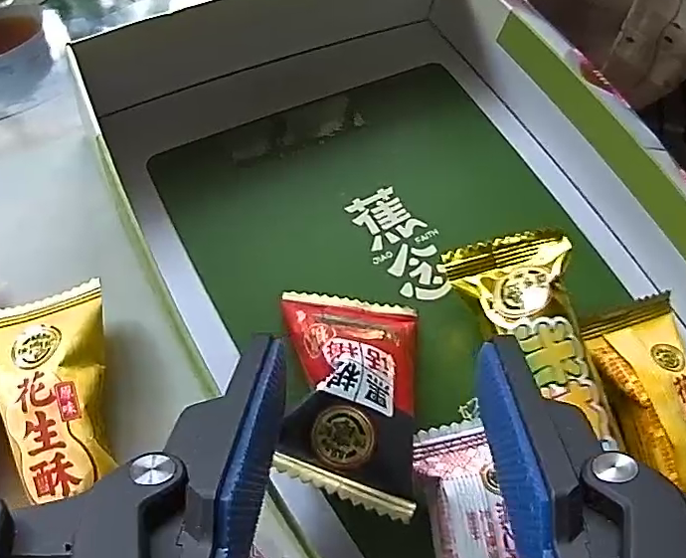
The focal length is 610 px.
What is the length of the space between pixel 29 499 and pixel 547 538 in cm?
10.9

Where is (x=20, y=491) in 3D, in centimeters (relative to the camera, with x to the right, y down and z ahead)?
(-7.9, 5.4, 12.9)

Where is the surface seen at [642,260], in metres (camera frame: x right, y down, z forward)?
(0.104, -0.004, 0.194)

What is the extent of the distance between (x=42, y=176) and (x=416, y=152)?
12.5cm

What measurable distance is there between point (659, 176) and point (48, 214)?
19.1 cm

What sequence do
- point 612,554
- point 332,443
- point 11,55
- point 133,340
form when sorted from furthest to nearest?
1. point 11,55
2. point 133,340
3. point 332,443
4. point 612,554

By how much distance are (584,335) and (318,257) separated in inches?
3.15

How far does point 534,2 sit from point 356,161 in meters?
0.402

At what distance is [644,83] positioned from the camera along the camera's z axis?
19.35 inches

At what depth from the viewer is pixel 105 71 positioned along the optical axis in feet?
0.554

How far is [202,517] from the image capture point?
76mm

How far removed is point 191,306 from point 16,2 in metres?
0.160

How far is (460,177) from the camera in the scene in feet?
0.656

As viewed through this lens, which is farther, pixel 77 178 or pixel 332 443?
pixel 77 178

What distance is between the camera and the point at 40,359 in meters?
0.138

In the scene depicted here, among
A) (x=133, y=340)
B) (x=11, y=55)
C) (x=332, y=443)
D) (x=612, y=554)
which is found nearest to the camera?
(x=612, y=554)

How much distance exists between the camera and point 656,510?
2.78 inches

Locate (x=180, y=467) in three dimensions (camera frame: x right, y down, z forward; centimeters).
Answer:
(-2.3, 2.7, 8.2)

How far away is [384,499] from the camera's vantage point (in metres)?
0.128

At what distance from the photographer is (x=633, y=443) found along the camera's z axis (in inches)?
6.13

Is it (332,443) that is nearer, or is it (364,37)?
(332,443)

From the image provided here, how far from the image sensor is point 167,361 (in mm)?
159

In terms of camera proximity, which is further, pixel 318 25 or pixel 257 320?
pixel 318 25
